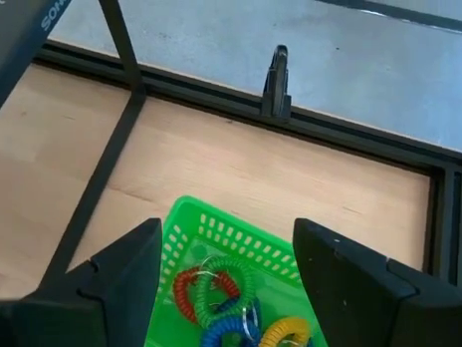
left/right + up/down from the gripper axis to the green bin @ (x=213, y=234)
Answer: 0.2 centimetres left, 7.3 centimetres down
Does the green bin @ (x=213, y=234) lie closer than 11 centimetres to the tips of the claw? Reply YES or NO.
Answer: NO
